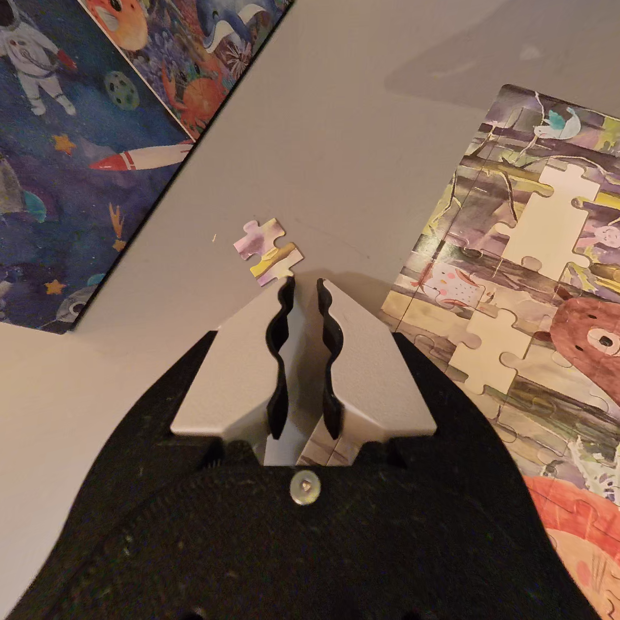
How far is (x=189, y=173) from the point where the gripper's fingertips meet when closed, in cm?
11.8

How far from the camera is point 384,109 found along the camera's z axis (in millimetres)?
177

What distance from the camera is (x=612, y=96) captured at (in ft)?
0.535

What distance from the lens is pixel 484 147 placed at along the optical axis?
164 mm

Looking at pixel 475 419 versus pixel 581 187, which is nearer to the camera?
pixel 475 419

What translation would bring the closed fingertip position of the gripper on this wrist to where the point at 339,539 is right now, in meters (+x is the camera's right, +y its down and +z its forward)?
(0.005, 0.053, -0.109)

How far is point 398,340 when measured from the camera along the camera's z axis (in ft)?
0.303

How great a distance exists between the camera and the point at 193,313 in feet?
0.517

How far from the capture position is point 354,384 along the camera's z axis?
76 millimetres

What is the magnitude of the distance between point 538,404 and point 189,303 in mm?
197

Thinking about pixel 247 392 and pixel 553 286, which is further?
pixel 553 286

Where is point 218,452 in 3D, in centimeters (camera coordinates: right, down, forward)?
(-2.2, 3.4, 6.2)

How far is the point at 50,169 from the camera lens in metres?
0.129

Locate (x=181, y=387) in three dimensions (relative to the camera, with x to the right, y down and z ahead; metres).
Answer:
(-0.037, 0.022, 0.075)

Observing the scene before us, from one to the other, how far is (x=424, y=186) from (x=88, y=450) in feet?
0.818

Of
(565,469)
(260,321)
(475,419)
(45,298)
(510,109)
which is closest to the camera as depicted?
(475,419)

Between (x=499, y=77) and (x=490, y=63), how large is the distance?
0.045 feet

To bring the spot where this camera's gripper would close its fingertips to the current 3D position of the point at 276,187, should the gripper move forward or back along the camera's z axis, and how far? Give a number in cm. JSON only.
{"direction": "forward", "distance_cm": 1.9}

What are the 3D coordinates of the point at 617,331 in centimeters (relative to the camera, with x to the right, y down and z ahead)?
(15.8, 1.1, 13.4)

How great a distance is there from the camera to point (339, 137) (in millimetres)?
175

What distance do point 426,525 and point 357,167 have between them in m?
0.181

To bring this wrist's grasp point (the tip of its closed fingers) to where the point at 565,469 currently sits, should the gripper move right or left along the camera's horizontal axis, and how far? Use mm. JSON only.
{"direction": "right", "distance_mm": 121}

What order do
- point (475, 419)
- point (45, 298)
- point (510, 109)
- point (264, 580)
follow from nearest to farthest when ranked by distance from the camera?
point (264, 580) < point (475, 419) < point (45, 298) < point (510, 109)

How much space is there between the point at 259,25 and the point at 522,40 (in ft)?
0.602

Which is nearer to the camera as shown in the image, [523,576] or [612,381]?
[523,576]

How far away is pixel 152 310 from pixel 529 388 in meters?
0.214

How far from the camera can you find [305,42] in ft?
0.643
